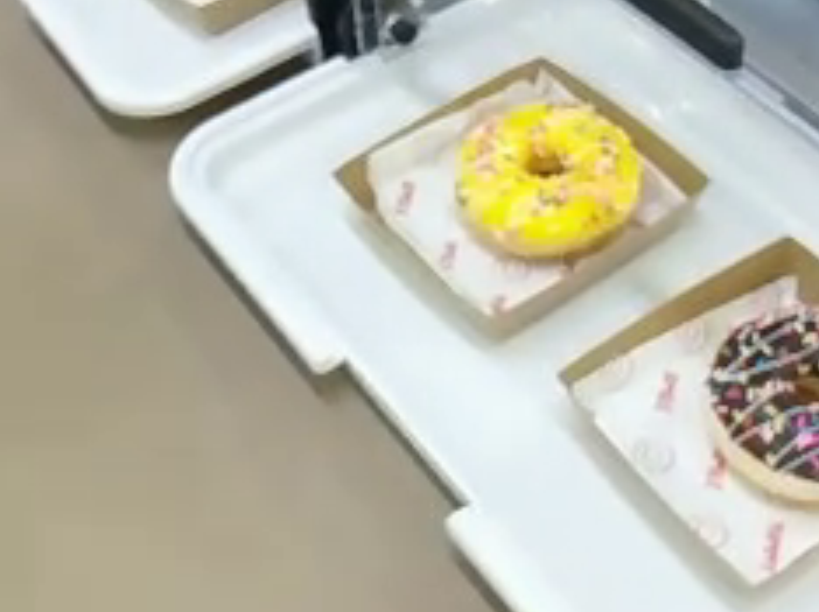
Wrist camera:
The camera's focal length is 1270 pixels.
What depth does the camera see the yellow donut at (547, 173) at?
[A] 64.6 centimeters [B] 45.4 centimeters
A

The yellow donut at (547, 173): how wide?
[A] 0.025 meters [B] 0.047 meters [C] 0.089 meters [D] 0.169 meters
C

